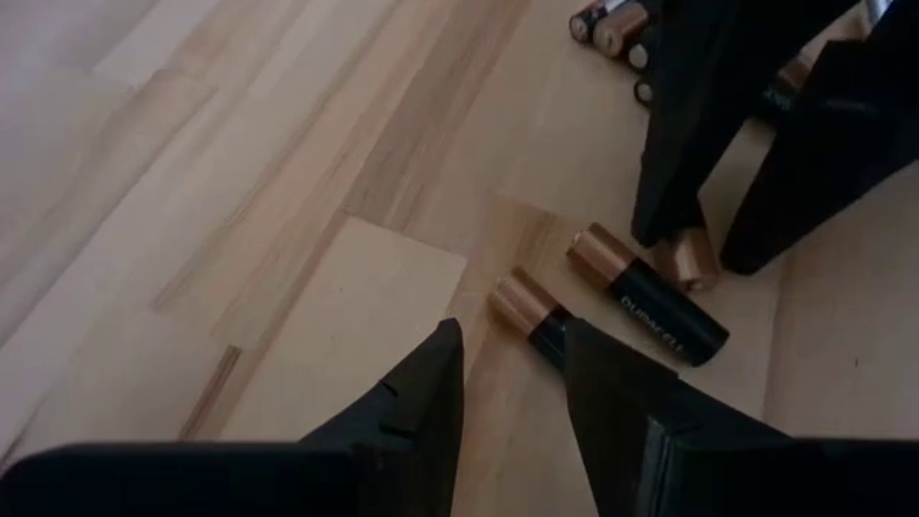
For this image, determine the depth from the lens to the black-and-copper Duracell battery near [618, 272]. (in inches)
5.2
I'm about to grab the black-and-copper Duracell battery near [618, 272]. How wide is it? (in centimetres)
1.3
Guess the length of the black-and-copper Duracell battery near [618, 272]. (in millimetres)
49
